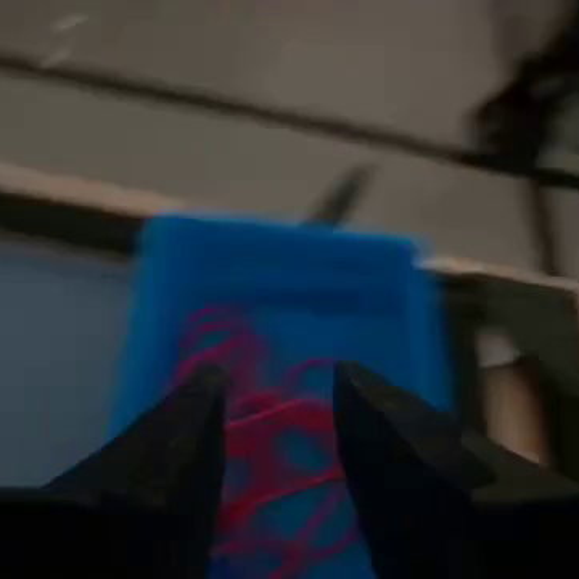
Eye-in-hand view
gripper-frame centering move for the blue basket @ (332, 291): 3.4 cm to the right, then 2.8 cm down
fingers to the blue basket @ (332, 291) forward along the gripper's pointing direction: 13.1 cm
